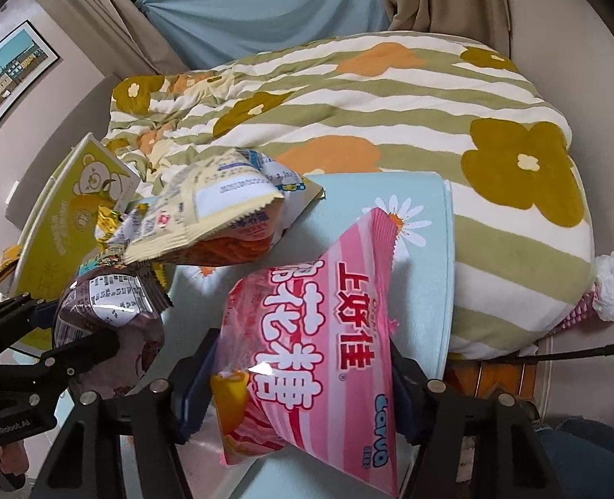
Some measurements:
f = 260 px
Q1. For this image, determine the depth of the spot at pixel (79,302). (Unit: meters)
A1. The spot at pixel (79,302) sits about 0.098 meters away.

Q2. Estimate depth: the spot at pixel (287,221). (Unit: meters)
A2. About 0.195 meters from the camera.

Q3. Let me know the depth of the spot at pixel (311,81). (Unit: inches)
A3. I'd say 25.9 inches.

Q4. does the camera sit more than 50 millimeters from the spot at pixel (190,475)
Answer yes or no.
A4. yes

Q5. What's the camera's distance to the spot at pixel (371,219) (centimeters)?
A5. Maybe 11.1 centimeters.

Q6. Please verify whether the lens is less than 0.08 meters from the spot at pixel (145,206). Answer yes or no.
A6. no

